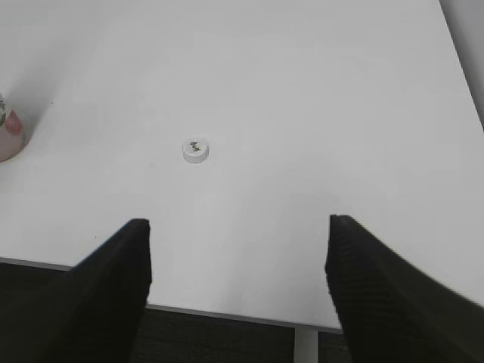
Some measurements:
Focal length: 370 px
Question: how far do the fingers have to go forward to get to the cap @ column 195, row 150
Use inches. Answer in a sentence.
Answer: In the gripper's forward direction, the gap from the tips to the cap @ column 195, row 150 measures 11.9in.

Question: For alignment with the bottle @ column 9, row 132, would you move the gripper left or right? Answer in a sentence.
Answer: To reach the bottle @ column 9, row 132, the hand has to go left.

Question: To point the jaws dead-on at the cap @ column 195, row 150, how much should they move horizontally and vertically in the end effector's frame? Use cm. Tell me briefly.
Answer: You'd move 4.6cm to the left and 8.6cm down.

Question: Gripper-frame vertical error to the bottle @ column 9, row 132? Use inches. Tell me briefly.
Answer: The gripper should go 2.4in down.

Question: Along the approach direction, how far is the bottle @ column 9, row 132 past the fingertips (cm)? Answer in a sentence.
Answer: The forward distance from the fingertips along the approach axis to the bottle @ column 9, row 132 is 29.7cm.

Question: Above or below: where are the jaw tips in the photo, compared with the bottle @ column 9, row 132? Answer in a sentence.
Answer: In the photo, the jaw tips are below the bottle @ column 9, row 132.

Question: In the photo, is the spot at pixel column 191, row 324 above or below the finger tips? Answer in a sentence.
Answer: In the photo, the spot at pixel column 191, row 324 is below the finger tips.

